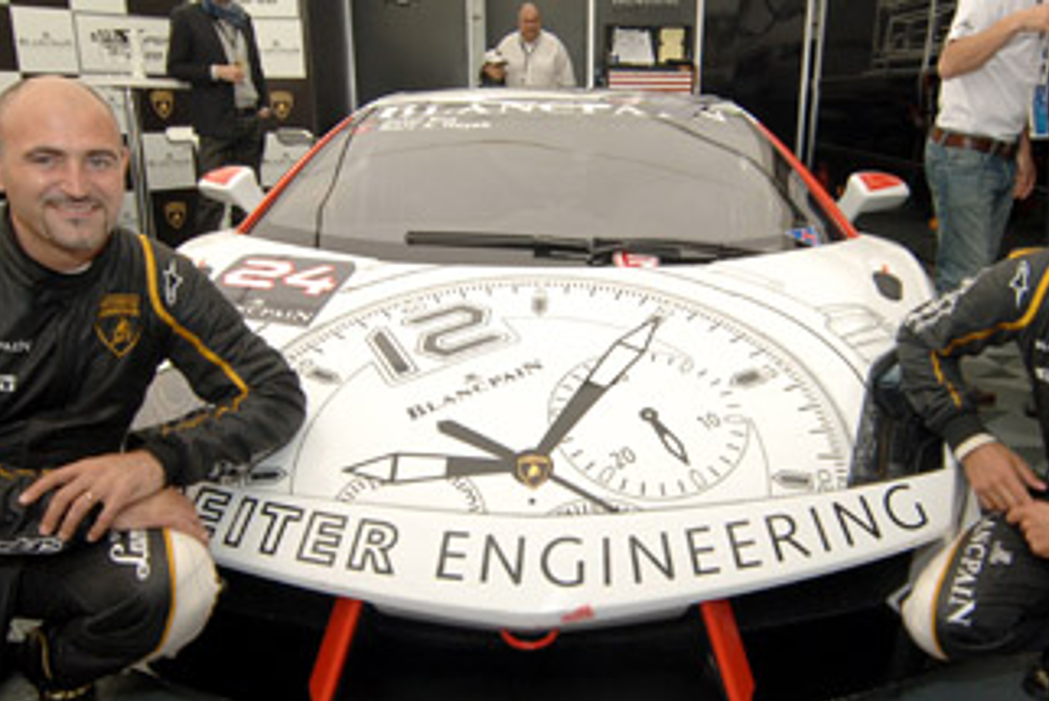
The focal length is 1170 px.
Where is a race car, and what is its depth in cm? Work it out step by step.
Location: (561, 405)
Opposite edges: (144, 418), (894, 379)
Span in pixels = sqrt((894 - 144)^2 + (418 - 379)^2) = 751 px
True span: about 157.8 cm
Distance = focal length * true span / span in pixels = 1170 * 157.8 / 751 = 245.8 cm
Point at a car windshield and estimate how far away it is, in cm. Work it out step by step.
Location: (545, 180)
Opposite edges: (272, 207), (806, 187)
Span in pixels = sqrt((806 - 272)^2 + (207 - 187)^2) = 534 px
True span: about 150.2 cm
Distance = focal length * true span / span in pixels = 1170 * 150.2 / 534 = 329.1 cm
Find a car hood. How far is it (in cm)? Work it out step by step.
Location: (568, 432)
Opposite edges: (144, 418), (952, 471)
Span in pixels = sqrt((952 - 144)^2 + (471 - 418)^2) = 810 px
True span: about 161.6 cm
Distance = focal length * true span / span in pixels = 1170 * 161.6 / 810 = 233.4 cm
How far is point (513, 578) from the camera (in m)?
2.008
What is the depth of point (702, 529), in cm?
211.6
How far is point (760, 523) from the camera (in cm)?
214.1
